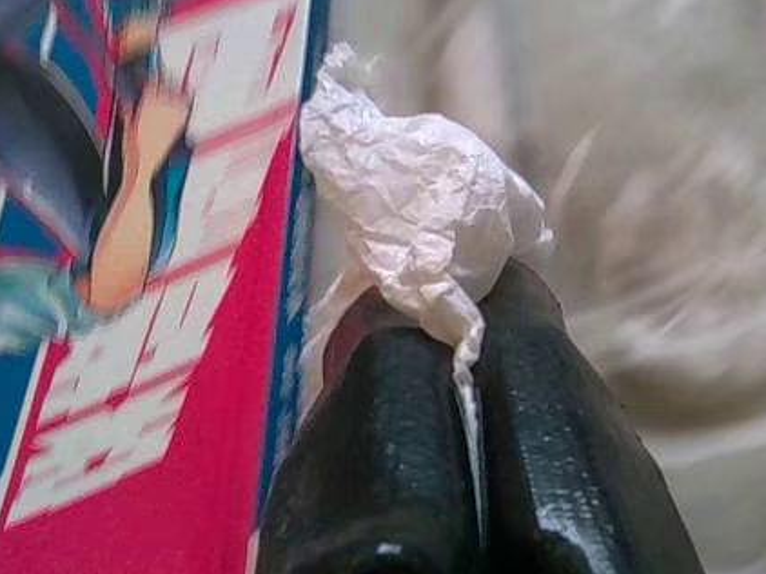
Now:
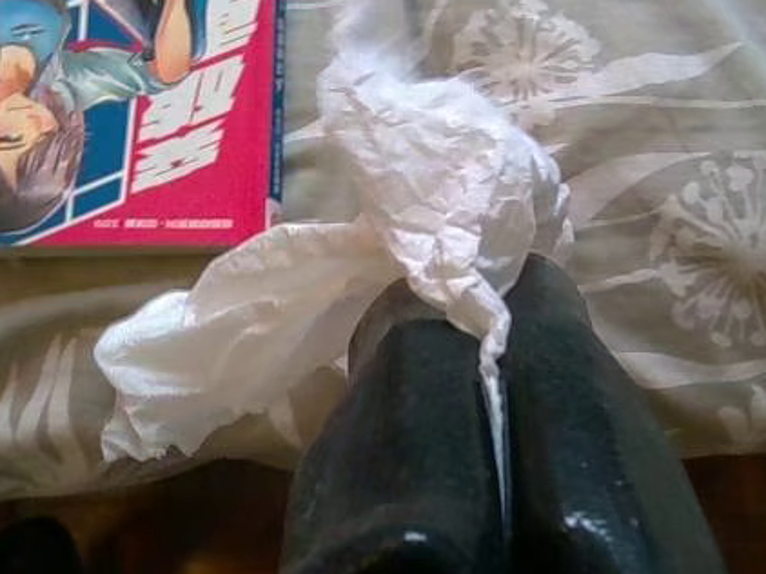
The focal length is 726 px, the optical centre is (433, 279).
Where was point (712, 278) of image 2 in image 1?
out of view
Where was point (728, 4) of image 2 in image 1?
out of view
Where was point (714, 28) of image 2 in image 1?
out of view
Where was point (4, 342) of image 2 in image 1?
out of view
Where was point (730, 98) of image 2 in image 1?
out of view
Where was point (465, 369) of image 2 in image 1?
on the gripper
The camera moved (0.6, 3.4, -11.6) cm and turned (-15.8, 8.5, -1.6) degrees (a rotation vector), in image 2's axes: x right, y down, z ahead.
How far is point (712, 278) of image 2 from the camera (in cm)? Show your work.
In image 1: out of view, so can't triangulate
Estimated depth ≈ 26.6 cm
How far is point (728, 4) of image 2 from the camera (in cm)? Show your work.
In image 1: out of view, so can't triangulate
Estimated depth ≈ 26.9 cm
